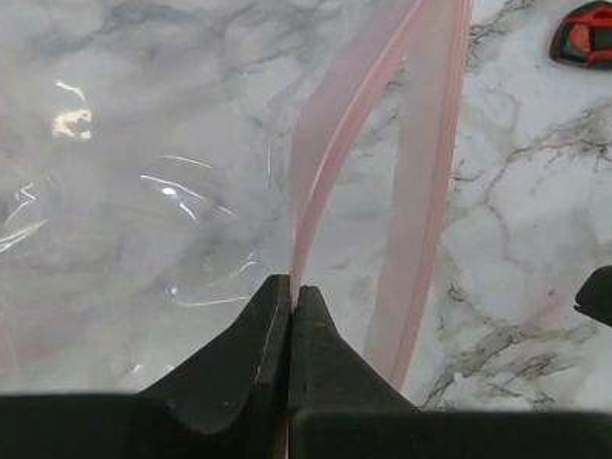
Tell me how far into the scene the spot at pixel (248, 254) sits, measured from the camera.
Approximately 322 millimetres

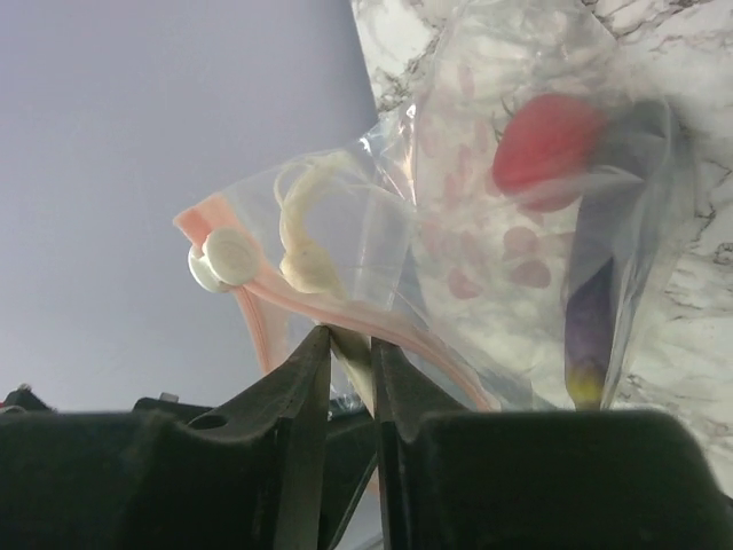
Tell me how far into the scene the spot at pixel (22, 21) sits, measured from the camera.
Approximately 469 millimetres

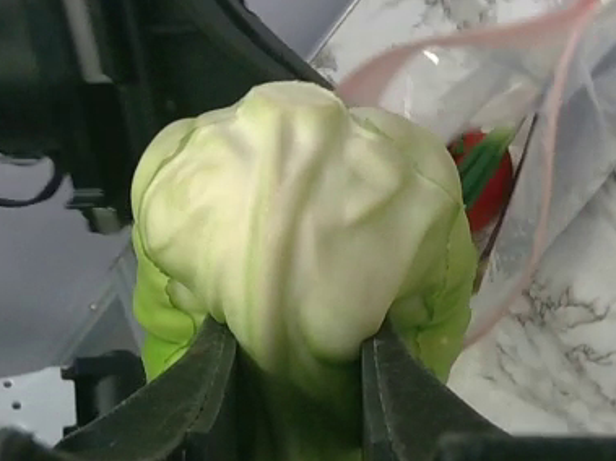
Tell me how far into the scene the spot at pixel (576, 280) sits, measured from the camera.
Approximately 395 millimetres

